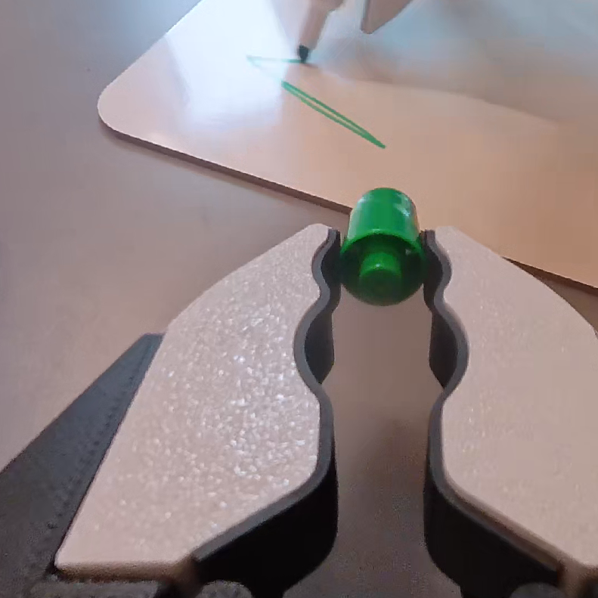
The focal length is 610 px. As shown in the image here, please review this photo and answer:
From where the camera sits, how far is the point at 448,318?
0.317ft

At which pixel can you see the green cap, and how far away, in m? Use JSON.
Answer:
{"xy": [379, 249], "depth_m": 0.122}

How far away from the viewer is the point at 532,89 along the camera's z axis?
0.833 ft

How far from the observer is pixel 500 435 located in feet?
0.25

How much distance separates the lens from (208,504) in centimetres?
7.2

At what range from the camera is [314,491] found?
0.237 ft

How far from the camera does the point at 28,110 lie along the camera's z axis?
0.25 meters

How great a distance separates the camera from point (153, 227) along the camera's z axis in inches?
8.45
